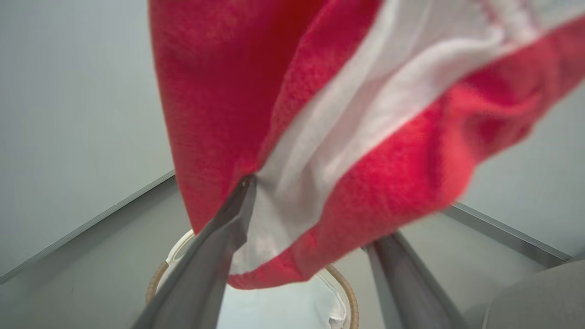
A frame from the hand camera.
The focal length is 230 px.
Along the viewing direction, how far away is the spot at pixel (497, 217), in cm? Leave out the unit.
51.6
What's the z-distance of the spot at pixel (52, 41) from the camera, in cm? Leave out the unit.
32.2
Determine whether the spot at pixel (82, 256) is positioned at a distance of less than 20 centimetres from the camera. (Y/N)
N.
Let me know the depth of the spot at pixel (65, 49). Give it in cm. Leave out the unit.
33.8
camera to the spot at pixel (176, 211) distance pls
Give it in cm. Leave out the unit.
60.9
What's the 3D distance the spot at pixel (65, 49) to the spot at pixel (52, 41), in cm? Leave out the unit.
1.9
